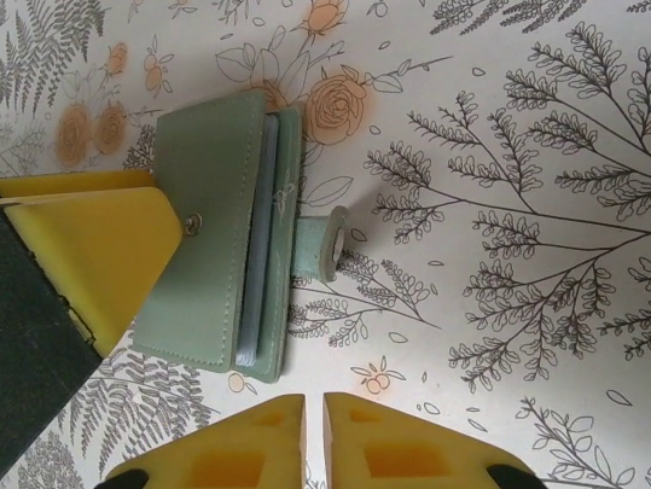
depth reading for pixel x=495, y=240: 0.140 m
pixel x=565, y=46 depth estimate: 0.132 m
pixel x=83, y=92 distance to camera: 0.273 m
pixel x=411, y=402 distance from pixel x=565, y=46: 0.115 m
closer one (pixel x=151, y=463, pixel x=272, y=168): pixel x=151, y=463
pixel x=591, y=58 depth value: 0.128 m
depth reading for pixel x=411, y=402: 0.151 m
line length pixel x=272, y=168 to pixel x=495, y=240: 0.083 m
